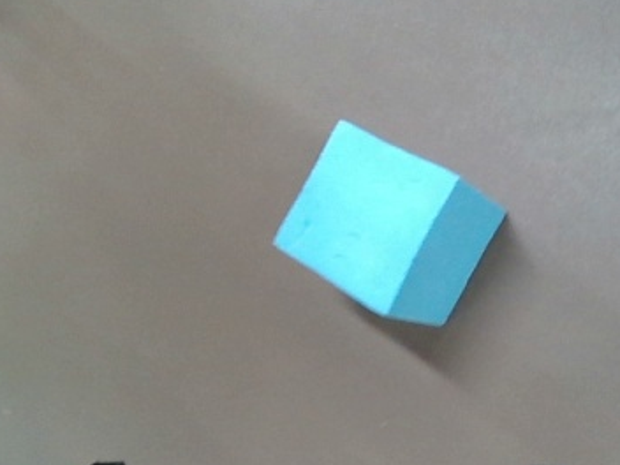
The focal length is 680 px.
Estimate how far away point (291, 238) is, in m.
0.283
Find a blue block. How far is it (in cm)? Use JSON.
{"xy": [384, 222], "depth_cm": 26.5}
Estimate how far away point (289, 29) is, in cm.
38.1
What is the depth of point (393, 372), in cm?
31.6
